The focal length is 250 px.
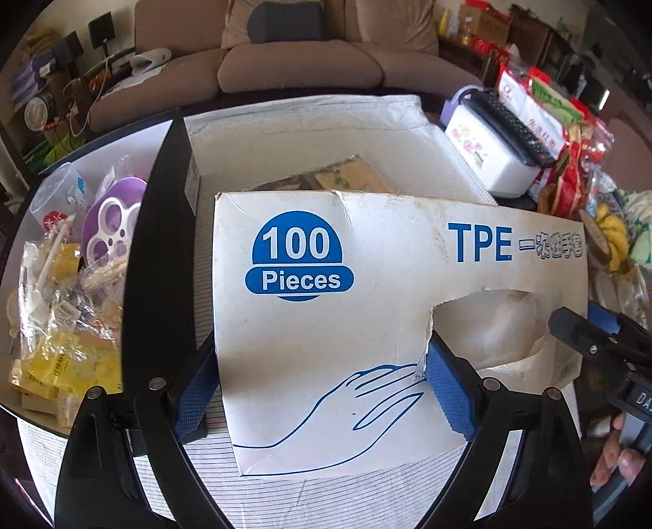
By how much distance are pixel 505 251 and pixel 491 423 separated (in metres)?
0.10

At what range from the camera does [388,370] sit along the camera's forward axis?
0.332 feet

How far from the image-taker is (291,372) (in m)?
0.10

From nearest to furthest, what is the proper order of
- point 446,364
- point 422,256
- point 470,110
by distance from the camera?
point 446,364
point 422,256
point 470,110

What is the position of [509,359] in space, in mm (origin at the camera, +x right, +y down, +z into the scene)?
(120, 62, 119)

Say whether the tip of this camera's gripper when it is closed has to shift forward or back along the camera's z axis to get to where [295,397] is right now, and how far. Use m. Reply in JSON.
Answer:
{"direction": "back", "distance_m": 0.035}

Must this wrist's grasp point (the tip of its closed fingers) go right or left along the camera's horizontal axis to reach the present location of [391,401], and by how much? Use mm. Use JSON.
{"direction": "right", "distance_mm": 32}

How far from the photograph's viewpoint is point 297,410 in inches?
3.73

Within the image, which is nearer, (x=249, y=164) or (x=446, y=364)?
(x=446, y=364)

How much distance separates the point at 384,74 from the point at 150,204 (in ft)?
3.35

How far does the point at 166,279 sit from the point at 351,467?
0.582 feet

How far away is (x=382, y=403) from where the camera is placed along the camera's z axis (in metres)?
0.10

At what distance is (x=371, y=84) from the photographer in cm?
79.0

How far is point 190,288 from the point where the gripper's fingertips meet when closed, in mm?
161

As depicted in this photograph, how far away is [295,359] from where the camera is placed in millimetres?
97

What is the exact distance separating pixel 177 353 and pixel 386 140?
1.388ft

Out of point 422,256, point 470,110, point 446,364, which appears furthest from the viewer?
point 470,110

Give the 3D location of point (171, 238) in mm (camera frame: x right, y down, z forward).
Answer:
(-131, -21, 189)

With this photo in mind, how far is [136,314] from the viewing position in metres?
0.11

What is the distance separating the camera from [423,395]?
4.02 inches

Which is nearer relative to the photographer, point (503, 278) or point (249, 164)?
point (503, 278)

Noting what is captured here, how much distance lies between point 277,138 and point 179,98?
65.0cm

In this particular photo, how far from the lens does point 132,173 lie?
253 millimetres

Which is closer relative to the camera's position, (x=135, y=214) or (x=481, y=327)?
(x=481, y=327)

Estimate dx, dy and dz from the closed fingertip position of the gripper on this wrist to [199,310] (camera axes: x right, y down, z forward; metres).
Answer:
(-0.121, 0.013, 0.095)

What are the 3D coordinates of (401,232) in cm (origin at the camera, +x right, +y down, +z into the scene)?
(3.4, -1.3, 10.5)
